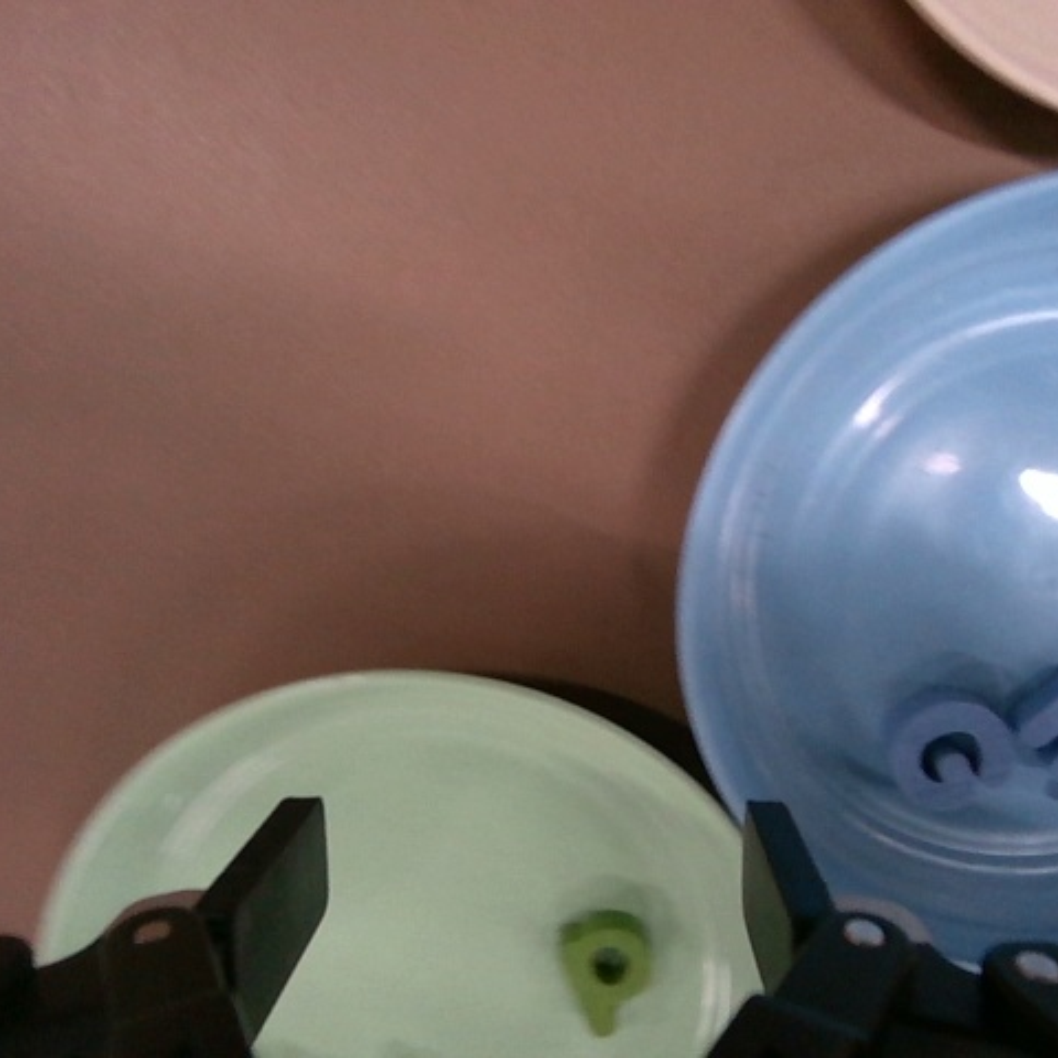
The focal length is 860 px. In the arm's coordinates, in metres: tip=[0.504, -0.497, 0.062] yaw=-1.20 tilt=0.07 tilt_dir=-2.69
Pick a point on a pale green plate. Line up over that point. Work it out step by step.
Pale green plate: pixel (494, 814)
Spot straight below the gripper: (545, 744)
Error right in the image ≈ -0.016 m
Error up in the image ≈ -0.024 m
Image right, in the arm's axes = (cos(yaw), sin(yaw)) = (cos(-1.20), sin(-1.20)) = (0.362, -0.932)
Image up, in the arm's axes = (-sin(yaw), cos(yaw)) = (0.932, 0.362)
Move = error right · image right + error up · image up = -0.016 · (0.362, -0.932) + (-0.024) · (0.932, 0.362) = (-0.028, 0.006) m
Target = tip + move = (0.504, -0.497) + (-0.028, 0.006) = (0.476, -0.491) m
Length of the move = √((-0.028)² + 0.006²) = 0.029 m
Lined up to begin with (within 0.02 m)? 0.029 ≥ 0.02, so no
